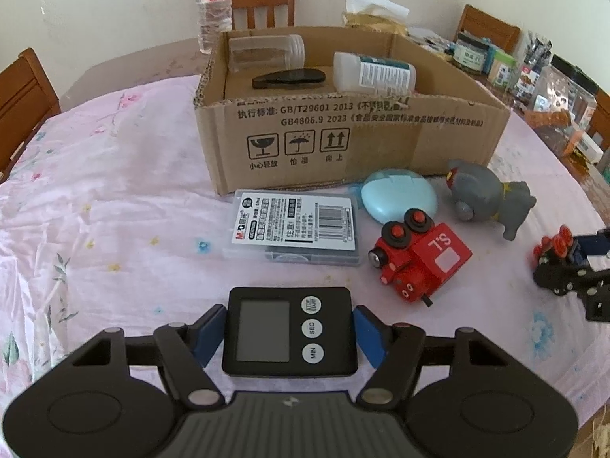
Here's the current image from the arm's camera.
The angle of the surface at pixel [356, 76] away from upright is 10 degrees.
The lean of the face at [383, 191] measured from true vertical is 74 degrees.
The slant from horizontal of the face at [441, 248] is 3 degrees.
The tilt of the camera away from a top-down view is 39 degrees.
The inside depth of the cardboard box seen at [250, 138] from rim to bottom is 63 mm.
